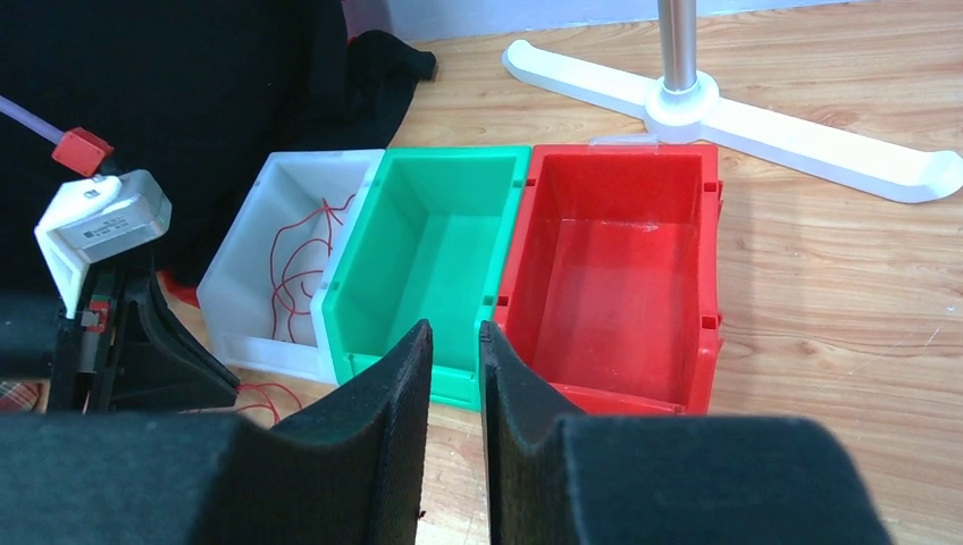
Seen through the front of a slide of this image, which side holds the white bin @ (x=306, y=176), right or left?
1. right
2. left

2

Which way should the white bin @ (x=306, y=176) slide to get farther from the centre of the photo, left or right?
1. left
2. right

1

